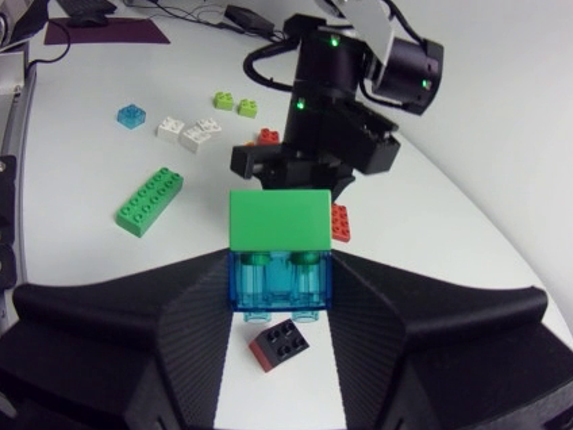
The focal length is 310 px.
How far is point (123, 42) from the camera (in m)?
0.648
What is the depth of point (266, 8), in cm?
123.0
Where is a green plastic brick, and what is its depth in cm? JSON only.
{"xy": [280, 222], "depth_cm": 9.3}
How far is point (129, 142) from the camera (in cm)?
39.0
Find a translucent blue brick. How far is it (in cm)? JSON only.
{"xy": [276, 277], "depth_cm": 9.0}
